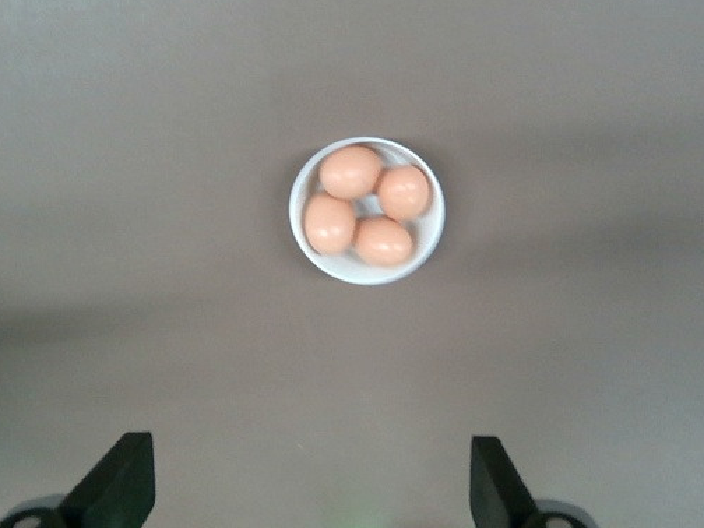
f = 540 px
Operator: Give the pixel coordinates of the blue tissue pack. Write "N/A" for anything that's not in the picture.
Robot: N/A
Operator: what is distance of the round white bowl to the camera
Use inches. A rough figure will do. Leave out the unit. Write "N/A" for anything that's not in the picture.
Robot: 17
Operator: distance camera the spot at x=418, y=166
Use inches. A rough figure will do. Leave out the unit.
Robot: 17
